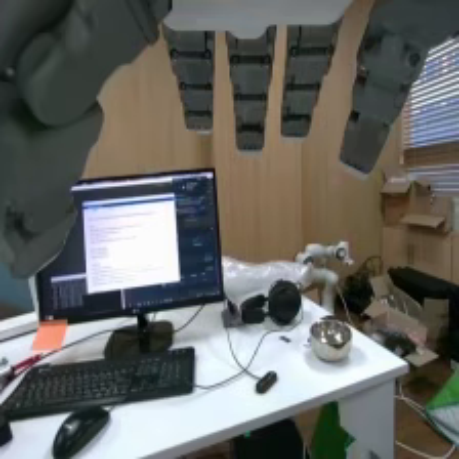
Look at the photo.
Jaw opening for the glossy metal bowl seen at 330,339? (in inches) 4.3 in
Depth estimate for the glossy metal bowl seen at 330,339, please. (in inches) 29.4 in
